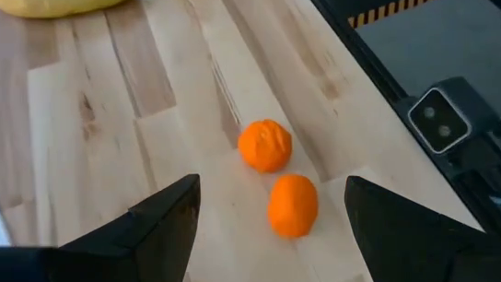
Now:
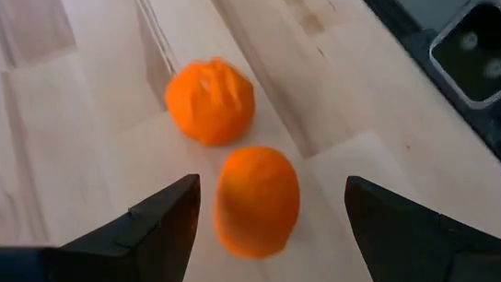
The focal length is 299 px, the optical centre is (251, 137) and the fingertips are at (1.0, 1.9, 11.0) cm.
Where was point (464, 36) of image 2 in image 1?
[426, 109]
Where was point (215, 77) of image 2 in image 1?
[269, 132]
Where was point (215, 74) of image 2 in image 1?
[269, 130]
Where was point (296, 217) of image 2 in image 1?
[315, 215]
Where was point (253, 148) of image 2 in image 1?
[290, 175]
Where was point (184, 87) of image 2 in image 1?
[250, 136]
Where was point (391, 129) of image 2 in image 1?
[381, 165]
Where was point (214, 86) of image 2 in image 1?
[269, 137]
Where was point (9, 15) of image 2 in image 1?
[134, 81]
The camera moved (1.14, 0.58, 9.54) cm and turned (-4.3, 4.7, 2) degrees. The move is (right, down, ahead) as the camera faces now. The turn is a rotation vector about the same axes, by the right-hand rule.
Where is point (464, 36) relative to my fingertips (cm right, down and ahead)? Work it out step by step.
In image 1: (426, 109)
Lens distortion: small
Corrected for the turn = (426, 109) rotated by (4.3, -4.7, -2) degrees = (395, 82)
Disparity in x = 395 - 464 = -69 px
Pixels from centre = 395 - 251 = 144 px
Depth = (focal length * move right - pixels from centre * move ahead) / disparity = (299 * 1.14 - 144 * 9.54) / (-69) = (340.86 - 1373.76) / (-69) = -1032.9 / (-69) = 15.0 cm
Right of the camera ≈ 10.9 cm
Down from the camera ≈ -5.1 cm
From the fingertips = (right, down, depth) - fingertips = (10.9, -5.1, 15.0) - (1.0, 1.9, 11.0) = (9.9, -7.0, 4.0) cm
Between the fingers? no
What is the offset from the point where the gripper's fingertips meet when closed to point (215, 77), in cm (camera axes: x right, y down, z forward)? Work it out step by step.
In image 1: (269, 132)
Lens distortion: small
Corrected for the turn = (269, 132) rotated by (4.3, -4.7, -2) degrees = (244, 109)
Disparity in y = 109 - 77 = 32 px
Pixels from centre = 109 - 137 = -28 px
Depth = (focal length * move down - pixels from centre * move ahead) / disparity = (299 * 0.58 - (-28) * 9.54) / 32 = (173.42 - (-267.12)) / 32 = 440.54 / 32 = 13.8 cm
Right of the camera = (x - centre x) * depth / focal length = (215 - 251) * 13.8 / 299 = -1.7 cm
Down from the camera = (y - centre y) * depth / focal length = (77 - 137) * 13.8 / 299 = -2.8 cm
From the fingertips = (right, down, depth) - fingertips = (-1.7, -2.8, 13.8) - (1.0, 1.9, 11.0) = (-2.7, -4.7, 2.8) cm
Between the fingers? no
